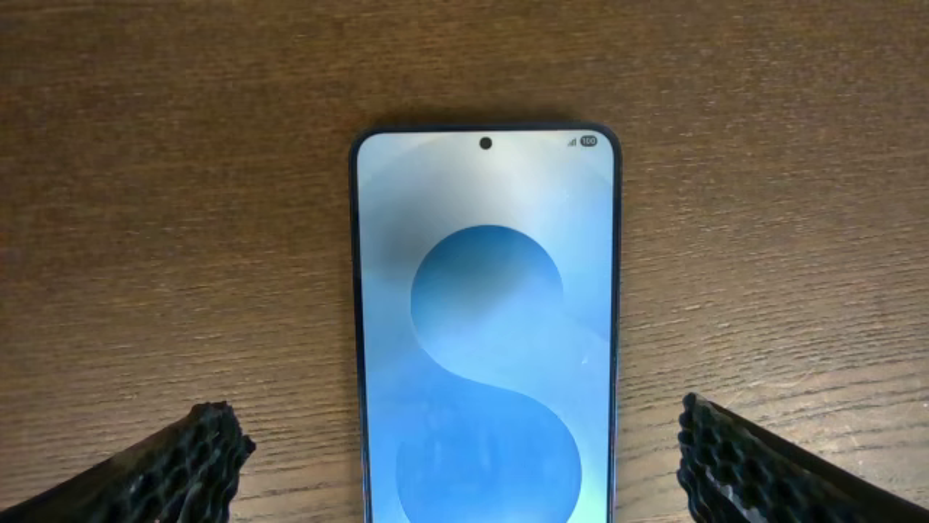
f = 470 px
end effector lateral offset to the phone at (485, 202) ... 6 millimeters right.
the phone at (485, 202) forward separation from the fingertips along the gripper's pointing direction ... 57 millimeters.
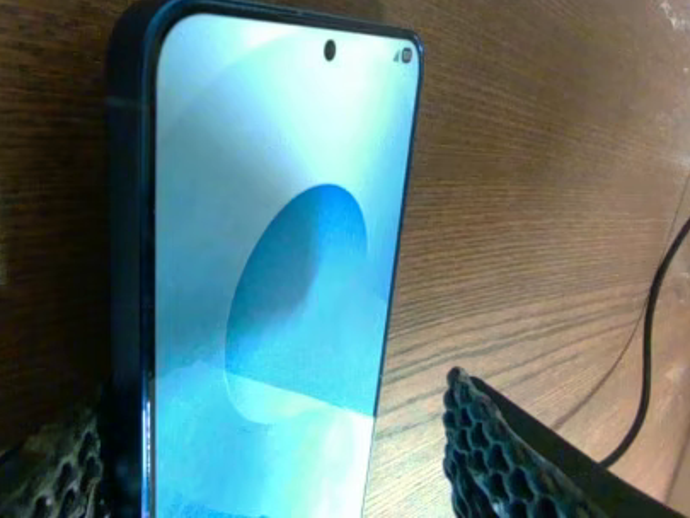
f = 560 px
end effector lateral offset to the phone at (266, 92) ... 3 millimeters left.
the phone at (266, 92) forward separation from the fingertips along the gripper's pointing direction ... 12 millimeters.
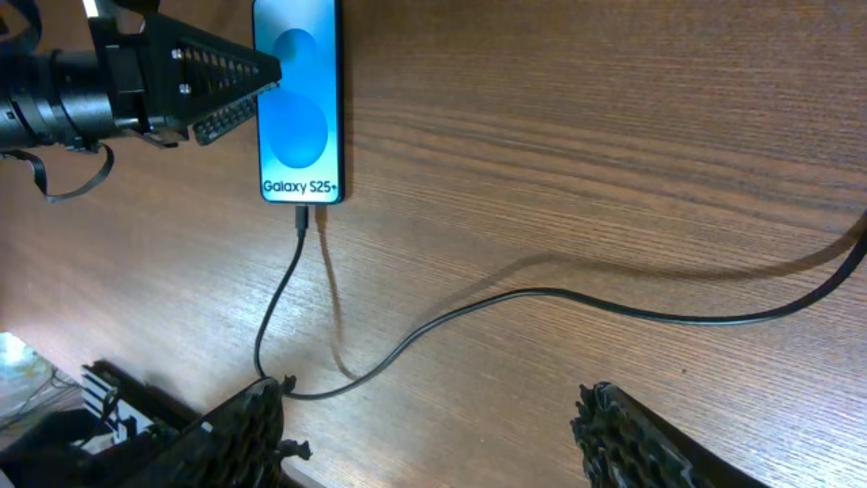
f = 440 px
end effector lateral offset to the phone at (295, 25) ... 105 millimeters left.
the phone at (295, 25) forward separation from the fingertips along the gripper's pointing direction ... 303 millimeters.
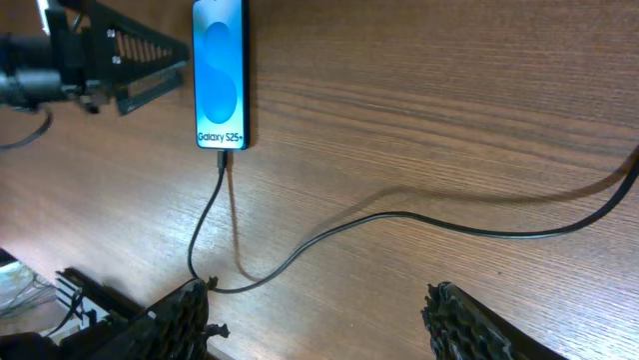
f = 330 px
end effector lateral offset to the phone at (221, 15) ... 100 millimeters left.
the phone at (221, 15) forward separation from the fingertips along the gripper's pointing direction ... 299 millimeters.
